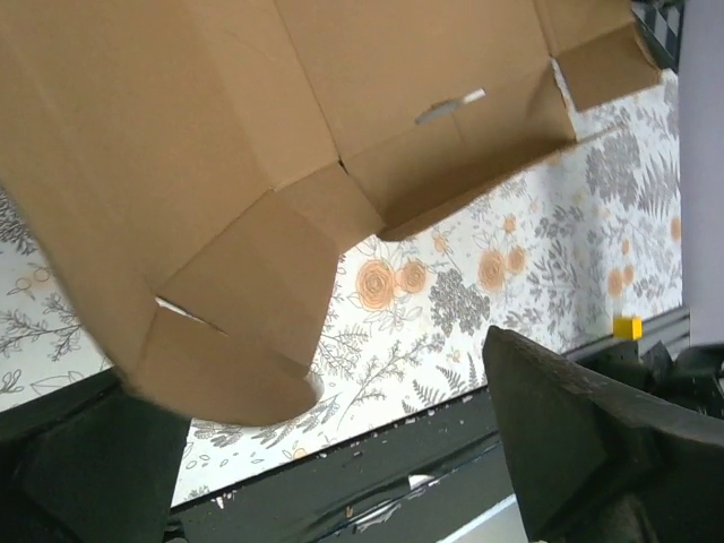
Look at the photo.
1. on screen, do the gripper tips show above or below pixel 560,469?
The gripper tips appear above pixel 560,469 in the image.
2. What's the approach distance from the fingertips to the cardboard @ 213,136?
147 millimeters ahead.
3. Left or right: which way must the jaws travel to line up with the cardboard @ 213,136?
Left, I think.
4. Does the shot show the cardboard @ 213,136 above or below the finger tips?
The cardboard @ 213,136 appears above the finger tips in the shot.
